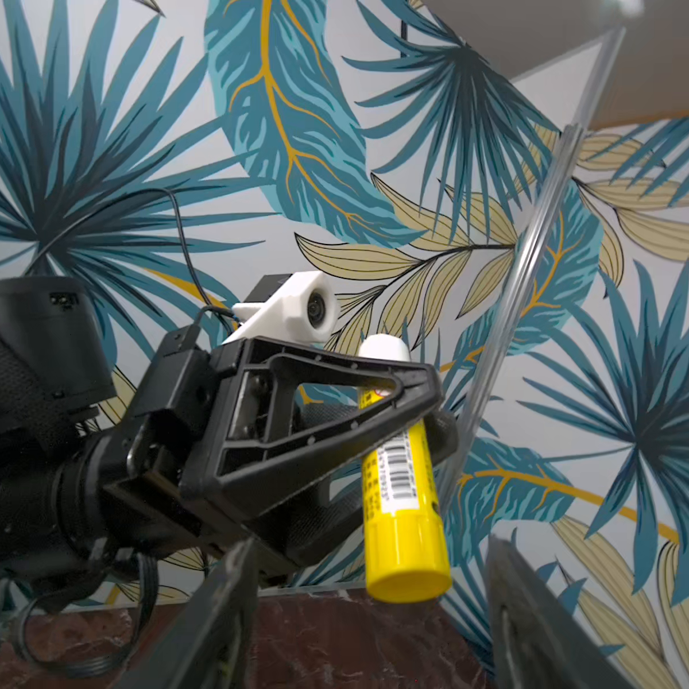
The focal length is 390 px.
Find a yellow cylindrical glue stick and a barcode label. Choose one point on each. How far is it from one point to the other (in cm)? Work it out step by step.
Yellow cylindrical glue stick: at (403, 527), depth ≈ 11.2 cm
Barcode label: at (395, 455), depth ≈ 12.8 cm
Gap in the image plane ≈ 1.5 cm
Depth gap = 12.8 - 11.2 = 1.6 cm
Total distance = √(gap in the image plane² + depth gap²) = √(1.5² + 1.6²) = 2.2 cm
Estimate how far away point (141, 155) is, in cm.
48.6
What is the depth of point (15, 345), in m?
0.160
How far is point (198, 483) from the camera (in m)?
0.119
